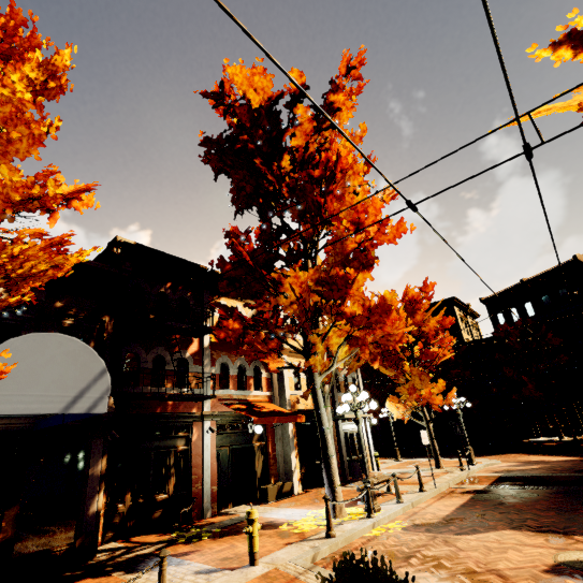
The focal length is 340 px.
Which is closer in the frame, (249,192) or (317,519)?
(317,519)

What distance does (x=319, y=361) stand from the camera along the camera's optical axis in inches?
430

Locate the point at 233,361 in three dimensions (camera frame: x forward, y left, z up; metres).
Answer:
(15.00, 2.55, -3.04)

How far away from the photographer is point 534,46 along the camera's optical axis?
7225 millimetres

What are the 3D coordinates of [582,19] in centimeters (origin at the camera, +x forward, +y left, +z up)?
(739, -614, 574)

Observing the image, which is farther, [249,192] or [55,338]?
[249,192]

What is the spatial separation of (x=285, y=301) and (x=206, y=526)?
23.7ft

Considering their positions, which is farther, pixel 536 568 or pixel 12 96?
pixel 536 568

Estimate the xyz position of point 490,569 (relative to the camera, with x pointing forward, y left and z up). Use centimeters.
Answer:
(621, -349, -489)

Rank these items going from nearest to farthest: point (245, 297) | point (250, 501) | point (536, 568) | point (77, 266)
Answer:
point (536, 568)
point (77, 266)
point (245, 297)
point (250, 501)

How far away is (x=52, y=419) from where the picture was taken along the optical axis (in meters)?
7.40

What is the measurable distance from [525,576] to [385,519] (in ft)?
14.4

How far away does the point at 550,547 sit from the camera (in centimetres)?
700

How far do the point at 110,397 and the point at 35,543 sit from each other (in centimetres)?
329

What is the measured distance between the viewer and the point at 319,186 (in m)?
11.4

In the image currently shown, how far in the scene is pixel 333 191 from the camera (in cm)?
1025

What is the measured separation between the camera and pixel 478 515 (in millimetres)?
9590

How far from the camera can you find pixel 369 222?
35.0 feet

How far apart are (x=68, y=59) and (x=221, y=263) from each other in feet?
20.6

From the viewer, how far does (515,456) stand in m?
21.8

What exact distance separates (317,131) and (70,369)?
12611mm

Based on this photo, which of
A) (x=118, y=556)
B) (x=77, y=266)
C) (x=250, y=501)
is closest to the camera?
(x=118, y=556)

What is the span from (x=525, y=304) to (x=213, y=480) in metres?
35.2
